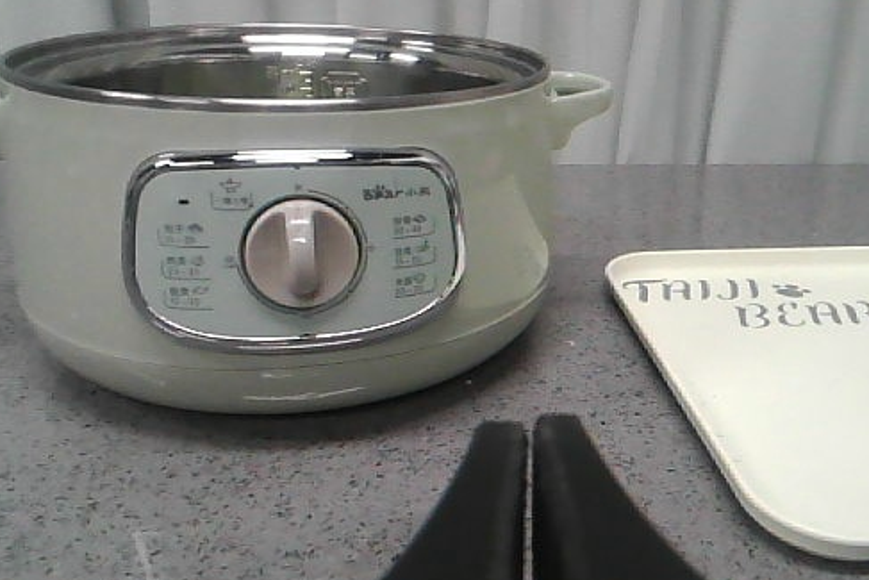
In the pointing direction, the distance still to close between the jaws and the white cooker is 19 cm.
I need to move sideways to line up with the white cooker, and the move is 8 cm to the left.
